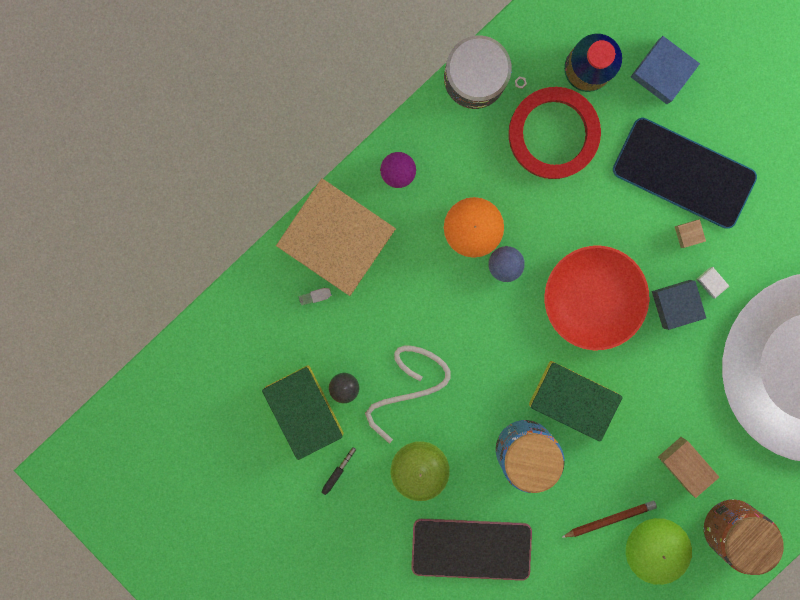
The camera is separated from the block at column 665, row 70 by 1.99 m.
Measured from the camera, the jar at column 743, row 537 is 1.90 m away.
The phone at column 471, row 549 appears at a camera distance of 2.04 m.
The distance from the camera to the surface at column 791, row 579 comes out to 2.98 m.
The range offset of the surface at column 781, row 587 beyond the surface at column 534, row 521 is 0.94 m.
